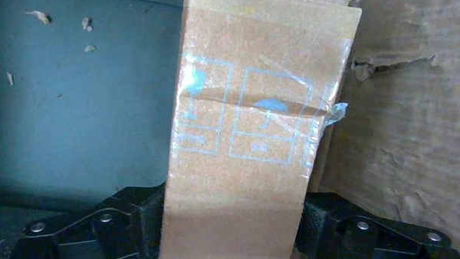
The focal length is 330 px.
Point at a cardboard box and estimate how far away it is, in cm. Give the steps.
Position in the image: (269, 27)
Endpoints: (171, 144), (314, 158)
Span in the image = sqrt((314 - 171)^2 + (158 - 144)^2) = 144 px
Physical span: about 5.2 cm
Distance = focal length * physical span / span in the image = 330 * 5.2 / 144 = 11.9 cm
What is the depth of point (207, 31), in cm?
11.0
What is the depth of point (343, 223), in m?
0.116
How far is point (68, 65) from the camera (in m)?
0.253
